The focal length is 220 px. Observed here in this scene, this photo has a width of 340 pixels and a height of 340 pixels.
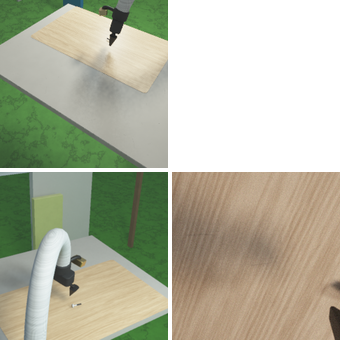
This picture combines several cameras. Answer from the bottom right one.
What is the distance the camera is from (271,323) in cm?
17.0

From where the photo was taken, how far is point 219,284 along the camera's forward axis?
17.5 centimetres

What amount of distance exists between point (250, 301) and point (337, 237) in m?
0.080

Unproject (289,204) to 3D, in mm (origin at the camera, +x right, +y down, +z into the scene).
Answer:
(22, -35, 148)

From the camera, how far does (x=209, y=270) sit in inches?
6.90

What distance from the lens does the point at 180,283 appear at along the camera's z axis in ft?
0.608

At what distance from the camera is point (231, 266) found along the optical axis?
169 mm

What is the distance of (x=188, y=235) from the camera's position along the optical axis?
0.174 metres

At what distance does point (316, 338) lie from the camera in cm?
16.2

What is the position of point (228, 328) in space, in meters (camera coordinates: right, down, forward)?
(-0.022, 0.059, 0.181)

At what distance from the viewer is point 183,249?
0.584 ft

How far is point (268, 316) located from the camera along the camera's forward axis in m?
0.169

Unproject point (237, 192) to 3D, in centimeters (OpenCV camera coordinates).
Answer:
(-1.3, -4.4, 15.7)
